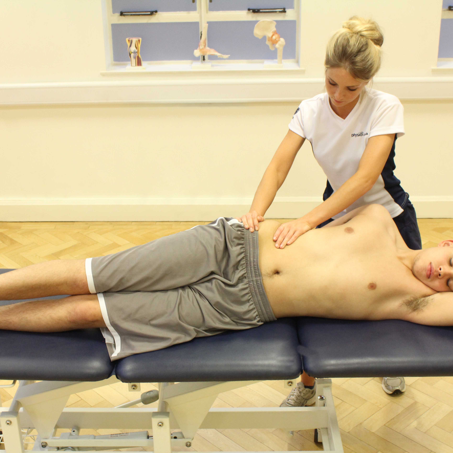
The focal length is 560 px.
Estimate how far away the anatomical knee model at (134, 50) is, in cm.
329.1
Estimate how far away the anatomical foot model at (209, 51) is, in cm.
327.9
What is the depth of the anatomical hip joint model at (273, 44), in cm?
319.1
